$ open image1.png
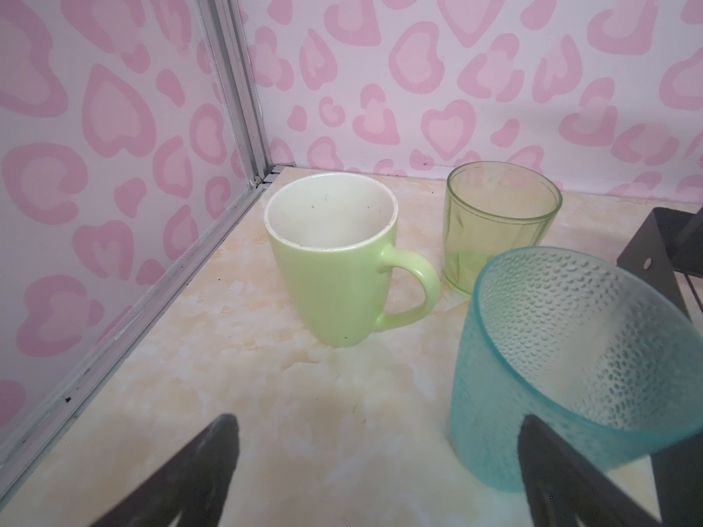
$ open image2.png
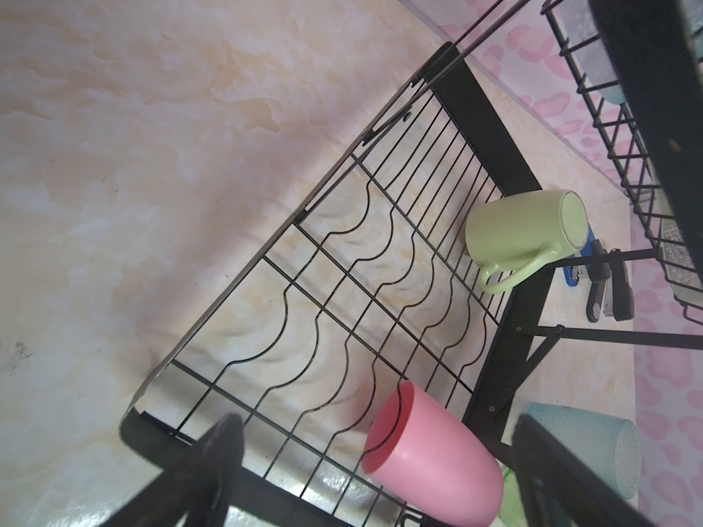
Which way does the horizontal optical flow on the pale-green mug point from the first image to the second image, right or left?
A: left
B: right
B

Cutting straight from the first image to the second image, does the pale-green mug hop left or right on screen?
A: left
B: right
B

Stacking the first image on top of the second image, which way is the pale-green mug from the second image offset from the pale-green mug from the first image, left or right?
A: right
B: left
A

